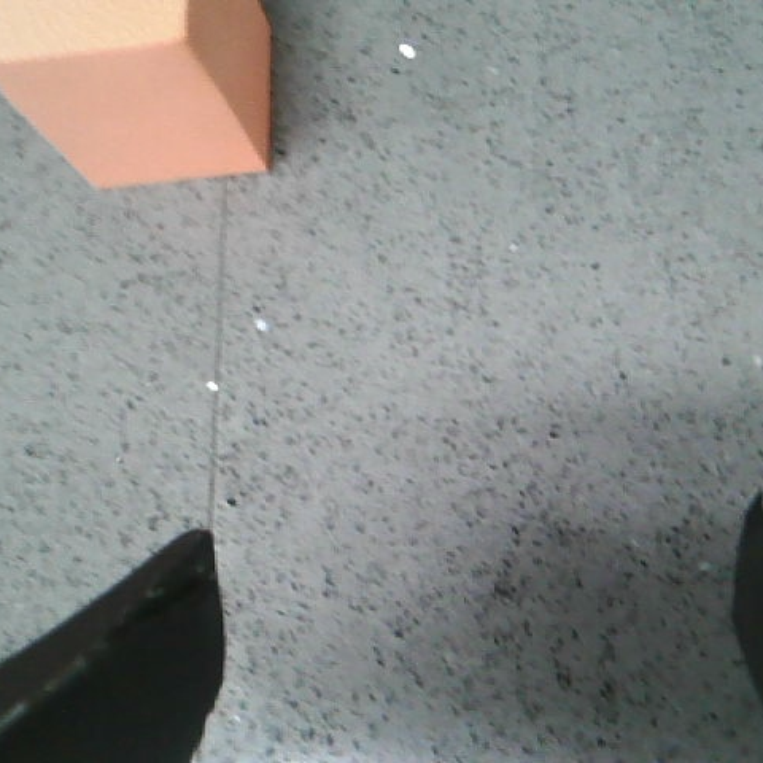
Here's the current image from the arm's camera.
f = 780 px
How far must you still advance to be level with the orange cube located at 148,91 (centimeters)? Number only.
14.1
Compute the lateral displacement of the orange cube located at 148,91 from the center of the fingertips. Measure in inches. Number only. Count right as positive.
-3.7
